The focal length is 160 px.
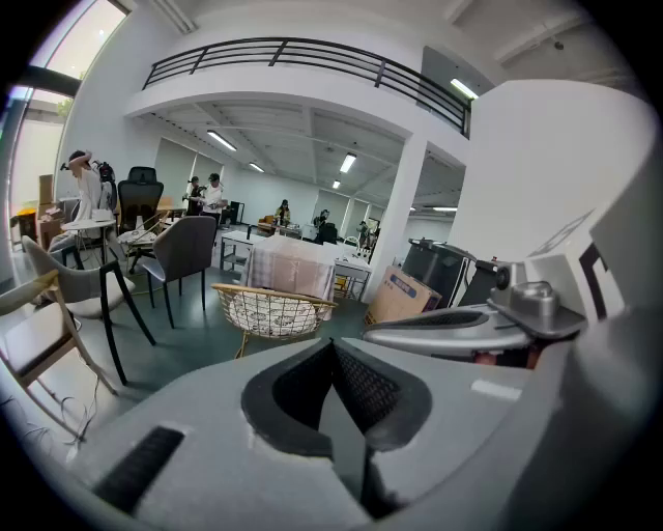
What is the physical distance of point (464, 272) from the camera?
120.3cm

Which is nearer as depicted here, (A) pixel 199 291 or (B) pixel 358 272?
(A) pixel 199 291

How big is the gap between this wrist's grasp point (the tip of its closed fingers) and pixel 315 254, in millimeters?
1184

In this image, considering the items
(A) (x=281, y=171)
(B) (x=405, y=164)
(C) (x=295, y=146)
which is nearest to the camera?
(B) (x=405, y=164)

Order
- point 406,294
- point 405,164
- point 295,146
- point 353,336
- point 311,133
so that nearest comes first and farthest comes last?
point 406,294 → point 353,336 → point 405,164 → point 311,133 → point 295,146

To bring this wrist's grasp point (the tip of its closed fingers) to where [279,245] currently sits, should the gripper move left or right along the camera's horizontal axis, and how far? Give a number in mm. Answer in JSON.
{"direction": "left", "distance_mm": 438}

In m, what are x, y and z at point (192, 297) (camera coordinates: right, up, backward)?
(-1.317, -0.327, -1.170)

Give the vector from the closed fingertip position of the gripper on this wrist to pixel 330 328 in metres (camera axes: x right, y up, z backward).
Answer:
(-0.016, -0.591, -1.353)

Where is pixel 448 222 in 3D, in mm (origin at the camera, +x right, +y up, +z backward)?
(4144, 1431, -4746)

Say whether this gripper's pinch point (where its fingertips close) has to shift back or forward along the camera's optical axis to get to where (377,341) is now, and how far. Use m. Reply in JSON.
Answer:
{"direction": "back", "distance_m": 0.018}

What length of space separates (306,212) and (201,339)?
5.393 meters

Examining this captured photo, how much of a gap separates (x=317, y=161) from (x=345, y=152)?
1208mm

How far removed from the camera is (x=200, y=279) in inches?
58.57

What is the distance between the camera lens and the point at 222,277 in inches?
67.82

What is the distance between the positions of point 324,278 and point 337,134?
2.905 metres

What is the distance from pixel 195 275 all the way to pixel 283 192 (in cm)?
477.8

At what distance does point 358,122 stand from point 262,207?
4.710m

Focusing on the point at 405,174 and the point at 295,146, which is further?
the point at 295,146

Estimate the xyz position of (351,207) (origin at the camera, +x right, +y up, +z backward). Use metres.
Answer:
(0.723, 1.991, -5.494)

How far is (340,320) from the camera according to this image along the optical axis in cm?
161.4

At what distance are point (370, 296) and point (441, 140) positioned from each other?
2377 millimetres

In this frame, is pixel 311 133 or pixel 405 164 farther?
pixel 311 133

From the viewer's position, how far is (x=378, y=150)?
2685 mm

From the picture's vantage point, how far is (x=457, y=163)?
170.1cm

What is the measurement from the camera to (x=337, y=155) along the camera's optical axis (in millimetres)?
3390

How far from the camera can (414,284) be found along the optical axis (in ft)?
3.842

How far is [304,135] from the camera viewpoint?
2.558 meters
